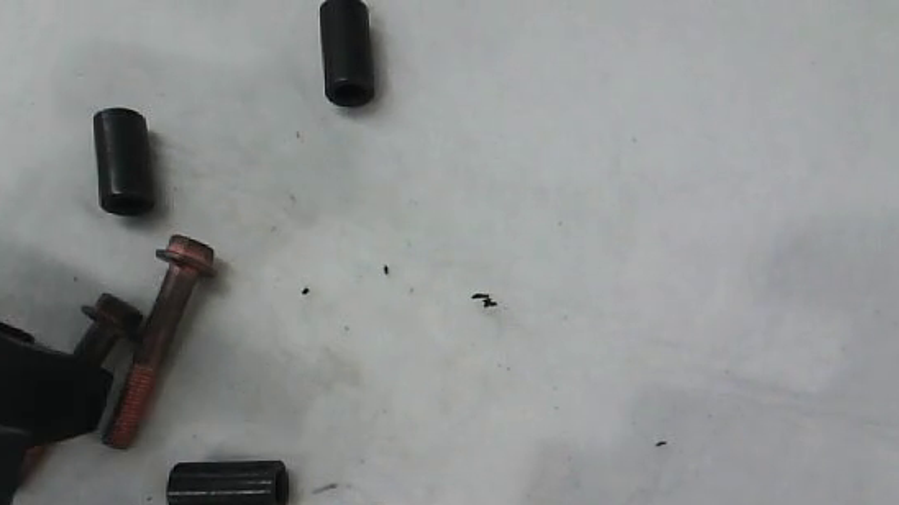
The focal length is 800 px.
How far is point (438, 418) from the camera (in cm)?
26.9
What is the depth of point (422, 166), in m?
0.287
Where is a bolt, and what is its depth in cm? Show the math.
Location: (189, 258)
Endpoints: (113, 411), (196, 242)
Size in the image = √((196 - 113)² + (411 - 242)²) = 188 px
Actual size ≈ 6.3 cm
Depth = focal length · actual size / size in the image = 800 · 6.3 / 188 = 26.8 cm
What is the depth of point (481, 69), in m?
0.293
